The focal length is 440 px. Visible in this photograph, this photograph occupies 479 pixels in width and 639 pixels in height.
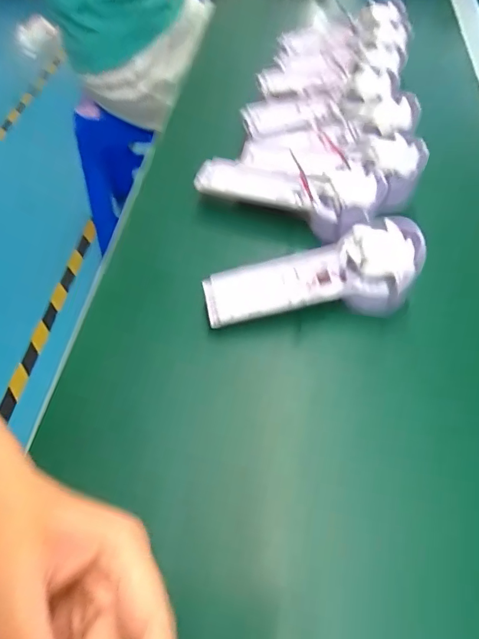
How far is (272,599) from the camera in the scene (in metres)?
0.485

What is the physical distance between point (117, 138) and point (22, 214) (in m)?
0.712

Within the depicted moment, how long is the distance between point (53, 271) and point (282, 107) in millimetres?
1314

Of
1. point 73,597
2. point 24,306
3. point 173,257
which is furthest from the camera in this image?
point 24,306

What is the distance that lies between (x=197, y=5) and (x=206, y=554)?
106.4 centimetres

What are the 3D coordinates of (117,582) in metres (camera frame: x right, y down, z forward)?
(-0.054, 0.116, 0.196)

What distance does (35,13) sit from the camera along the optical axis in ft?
7.381

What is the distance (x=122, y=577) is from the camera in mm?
196

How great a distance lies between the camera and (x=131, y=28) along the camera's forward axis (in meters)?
0.864

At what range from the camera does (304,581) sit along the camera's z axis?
0.486 metres

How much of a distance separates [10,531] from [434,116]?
714 millimetres

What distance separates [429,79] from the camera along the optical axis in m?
0.651

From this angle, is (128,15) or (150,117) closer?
(128,15)

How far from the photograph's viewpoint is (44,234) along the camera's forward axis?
1.643m

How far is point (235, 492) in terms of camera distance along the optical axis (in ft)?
1.686

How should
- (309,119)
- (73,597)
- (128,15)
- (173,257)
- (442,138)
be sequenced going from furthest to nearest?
(128,15)
(442,138)
(173,257)
(309,119)
(73,597)

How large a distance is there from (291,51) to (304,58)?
0.075 ft

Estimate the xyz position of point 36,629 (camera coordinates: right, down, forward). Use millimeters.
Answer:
(-81, 124, 177)

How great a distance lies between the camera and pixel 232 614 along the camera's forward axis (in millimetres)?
480

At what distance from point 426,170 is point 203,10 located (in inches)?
25.66

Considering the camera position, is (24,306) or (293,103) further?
(24,306)

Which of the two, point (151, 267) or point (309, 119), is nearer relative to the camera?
point (309, 119)

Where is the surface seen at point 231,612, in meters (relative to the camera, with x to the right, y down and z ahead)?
(-0.009, 0.317, 0.479)
